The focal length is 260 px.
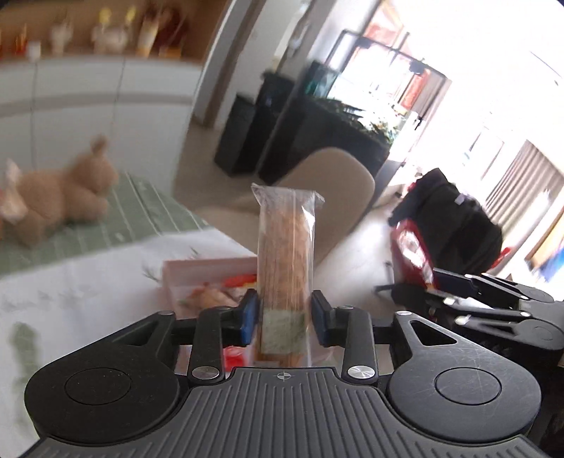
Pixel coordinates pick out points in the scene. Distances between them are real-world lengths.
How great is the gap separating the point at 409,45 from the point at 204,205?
119.20 inches

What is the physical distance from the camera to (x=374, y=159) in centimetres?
176.5

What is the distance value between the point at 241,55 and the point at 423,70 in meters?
1.976

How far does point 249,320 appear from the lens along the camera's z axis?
0.105 m

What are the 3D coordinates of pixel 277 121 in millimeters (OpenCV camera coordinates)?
(-39, -980, 2174)

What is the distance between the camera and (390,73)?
1.975 m

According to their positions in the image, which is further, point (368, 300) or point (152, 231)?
point (368, 300)

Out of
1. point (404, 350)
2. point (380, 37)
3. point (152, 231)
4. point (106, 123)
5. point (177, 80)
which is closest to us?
point (404, 350)

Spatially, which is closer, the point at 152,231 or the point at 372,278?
the point at 152,231

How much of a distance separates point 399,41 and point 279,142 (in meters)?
2.032

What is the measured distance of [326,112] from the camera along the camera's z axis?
1.935 metres

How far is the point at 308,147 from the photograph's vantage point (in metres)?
2.264

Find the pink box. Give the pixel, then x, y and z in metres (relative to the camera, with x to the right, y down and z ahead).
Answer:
[208, 271], at (-0.114, 0.060, 0.397)

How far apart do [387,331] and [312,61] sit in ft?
7.721

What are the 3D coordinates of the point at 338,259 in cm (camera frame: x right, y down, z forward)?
(44.2, 21.1, 202.7)

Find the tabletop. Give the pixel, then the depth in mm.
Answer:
(88, 278), 325 mm

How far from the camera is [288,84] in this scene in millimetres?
1975

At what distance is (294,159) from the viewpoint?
2.434 metres

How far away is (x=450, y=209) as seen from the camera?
4.139ft
